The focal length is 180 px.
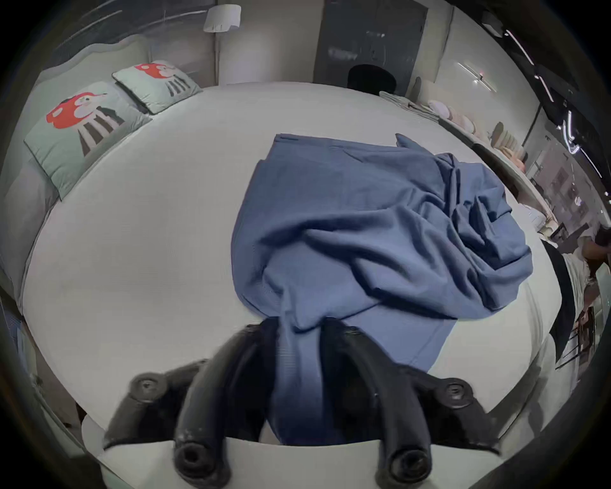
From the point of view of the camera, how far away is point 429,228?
14.7 cm

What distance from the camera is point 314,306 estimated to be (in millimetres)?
112

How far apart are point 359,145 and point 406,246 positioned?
0.177m

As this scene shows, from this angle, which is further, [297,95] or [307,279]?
[297,95]

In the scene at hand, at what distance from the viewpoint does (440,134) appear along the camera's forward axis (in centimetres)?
51.8

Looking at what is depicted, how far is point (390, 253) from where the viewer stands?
0.420 ft

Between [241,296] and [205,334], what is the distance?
0.037 meters

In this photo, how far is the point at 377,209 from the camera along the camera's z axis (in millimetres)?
168

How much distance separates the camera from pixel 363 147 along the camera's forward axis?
0.236 metres

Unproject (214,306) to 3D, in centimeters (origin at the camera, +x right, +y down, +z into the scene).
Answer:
(-6.1, 4.2, 10.8)

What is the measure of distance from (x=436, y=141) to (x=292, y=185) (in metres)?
0.547

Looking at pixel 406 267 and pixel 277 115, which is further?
pixel 277 115

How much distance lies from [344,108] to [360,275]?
51.8 cm

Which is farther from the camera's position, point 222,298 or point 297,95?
point 297,95

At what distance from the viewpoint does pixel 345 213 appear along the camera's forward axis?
5.73 inches

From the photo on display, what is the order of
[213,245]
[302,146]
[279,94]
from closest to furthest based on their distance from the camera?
1. [213,245]
2. [302,146]
3. [279,94]

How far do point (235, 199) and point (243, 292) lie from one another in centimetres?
9.2

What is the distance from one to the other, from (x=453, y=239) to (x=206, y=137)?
388mm

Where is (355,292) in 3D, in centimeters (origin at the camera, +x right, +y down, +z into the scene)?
(3.5, 3.4, 12.2)

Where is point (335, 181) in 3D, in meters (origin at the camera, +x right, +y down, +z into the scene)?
(0.031, -0.067, 0.184)

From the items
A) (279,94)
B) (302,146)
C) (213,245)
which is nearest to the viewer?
(213,245)

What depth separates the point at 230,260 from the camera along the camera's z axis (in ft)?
0.415

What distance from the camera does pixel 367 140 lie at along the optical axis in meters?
0.278
